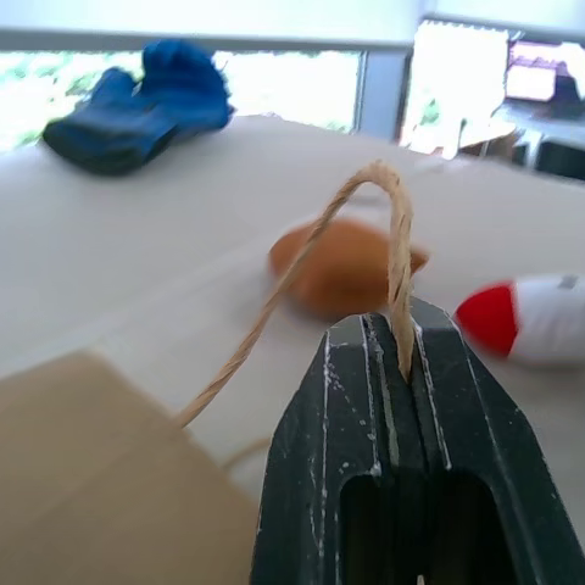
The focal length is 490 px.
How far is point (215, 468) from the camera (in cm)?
18.6
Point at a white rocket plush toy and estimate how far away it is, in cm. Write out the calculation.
Pixel: (542, 321)
Edge pixels: (560, 276), (560, 366)
Span in the image = 366 - 276 = 90 px
Real span: about 4.9 cm
Distance from the camera = focal length * real span / span in the image = 490 * 4.9 / 90 = 26.7 cm
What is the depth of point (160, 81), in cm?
63.0
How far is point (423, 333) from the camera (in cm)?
7.4
